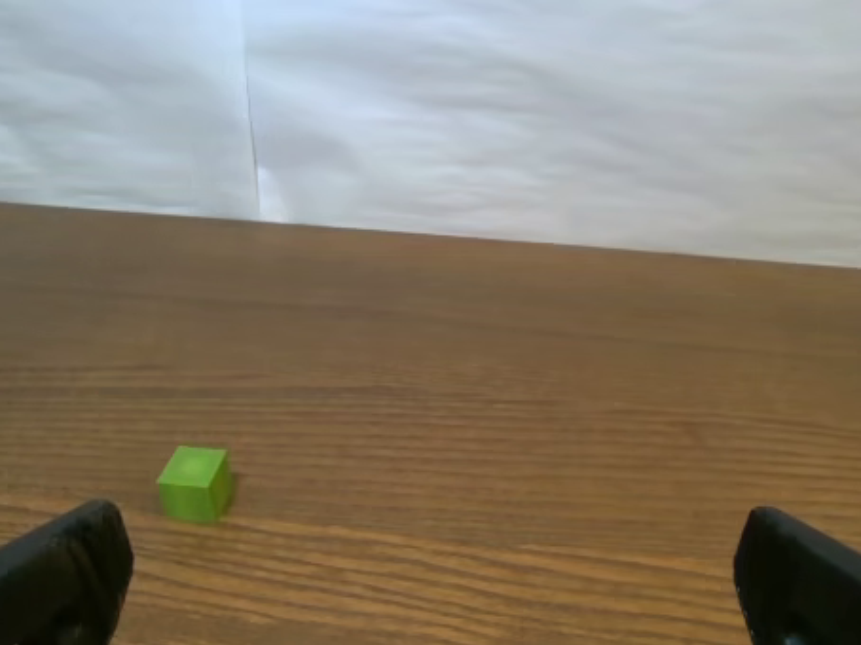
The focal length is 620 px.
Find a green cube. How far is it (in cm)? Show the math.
Location: (194, 480)
Edge pixels: (158, 481), (231, 487)
Apparent size = sqrt((231 - 158)^2 + (487 - 481)^2) = 73 px
True size ≈ 3.6 cm
Depth = focal length * true size / apparent size = 620 * 3.6 / 73 = 30.6 cm
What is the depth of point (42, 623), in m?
0.08
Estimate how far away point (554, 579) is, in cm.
29.6
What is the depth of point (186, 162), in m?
0.62
